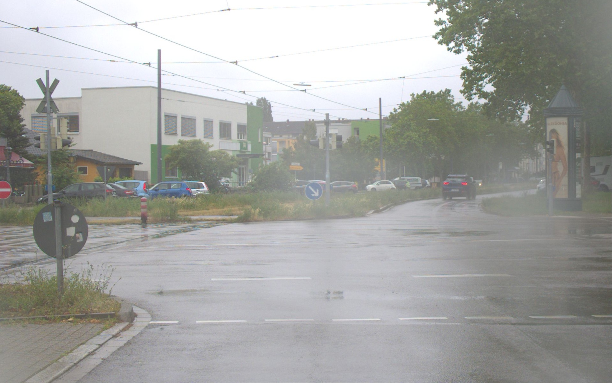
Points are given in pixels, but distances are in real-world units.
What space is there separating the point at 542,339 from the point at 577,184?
3725 cm

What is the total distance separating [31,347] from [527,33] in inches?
1689

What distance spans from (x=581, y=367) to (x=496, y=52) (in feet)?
148

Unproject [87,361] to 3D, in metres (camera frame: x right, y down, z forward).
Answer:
(-1.74, 1.39, 8.76)

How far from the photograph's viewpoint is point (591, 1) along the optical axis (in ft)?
174

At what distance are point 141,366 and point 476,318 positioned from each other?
4.25 meters

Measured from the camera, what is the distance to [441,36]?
55438mm

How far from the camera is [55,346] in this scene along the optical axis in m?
9.40

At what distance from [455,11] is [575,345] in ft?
152

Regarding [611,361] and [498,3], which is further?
[498,3]

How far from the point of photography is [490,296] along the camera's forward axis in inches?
539

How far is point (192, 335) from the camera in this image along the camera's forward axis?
33.5 feet

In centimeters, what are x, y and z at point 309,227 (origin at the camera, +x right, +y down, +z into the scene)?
(14, 105, 2912)

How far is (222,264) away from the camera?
59.7 feet

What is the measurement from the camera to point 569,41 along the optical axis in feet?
180

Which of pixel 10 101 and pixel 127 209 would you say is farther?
pixel 10 101

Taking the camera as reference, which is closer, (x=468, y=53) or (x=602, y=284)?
(x=602, y=284)

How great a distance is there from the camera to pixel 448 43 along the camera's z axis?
5477cm

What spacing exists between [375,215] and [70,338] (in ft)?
94.4

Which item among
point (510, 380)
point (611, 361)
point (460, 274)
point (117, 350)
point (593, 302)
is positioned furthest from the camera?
point (460, 274)

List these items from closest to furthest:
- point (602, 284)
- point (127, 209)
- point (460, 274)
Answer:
point (602, 284), point (460, 274), point (127, 209)

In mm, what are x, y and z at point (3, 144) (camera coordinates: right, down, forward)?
(-18454, -2653, 67077)

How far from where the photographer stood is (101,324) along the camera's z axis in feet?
35.1
